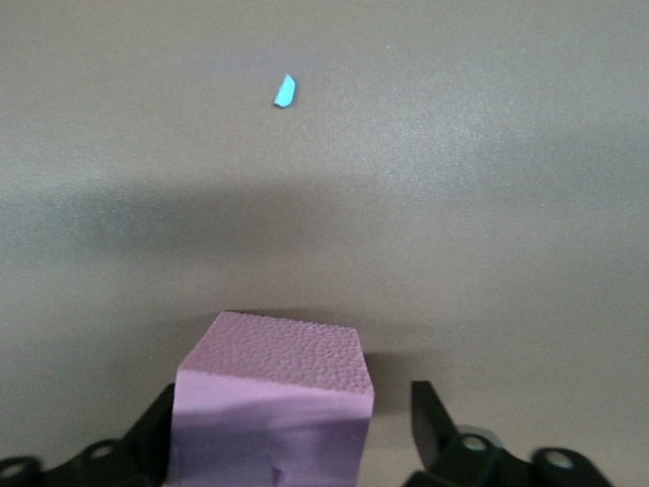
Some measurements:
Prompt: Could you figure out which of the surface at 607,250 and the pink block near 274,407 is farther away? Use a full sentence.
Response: Seen from the camera, of the surface at 607,250 and the pink block near 274,407 the further one is the surface at 607,250.

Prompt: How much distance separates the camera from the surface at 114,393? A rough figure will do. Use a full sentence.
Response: Relative to the camera, the surface at 114,393 sits at a depth of 17 centimeters.

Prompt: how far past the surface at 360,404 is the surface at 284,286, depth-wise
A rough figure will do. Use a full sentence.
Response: Along the optical axis, the surface at 284,286 lies beyond the surface at 360,404 by 5 centimeters.

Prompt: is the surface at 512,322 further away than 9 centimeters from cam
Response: yes

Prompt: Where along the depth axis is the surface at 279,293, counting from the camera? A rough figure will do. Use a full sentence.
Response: The range from the camera to the surface at 279,293 is 17 centimeters.

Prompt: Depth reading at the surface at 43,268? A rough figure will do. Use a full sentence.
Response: The estimated depth of the surface at 43,268 from the camera is 16 centimeters.

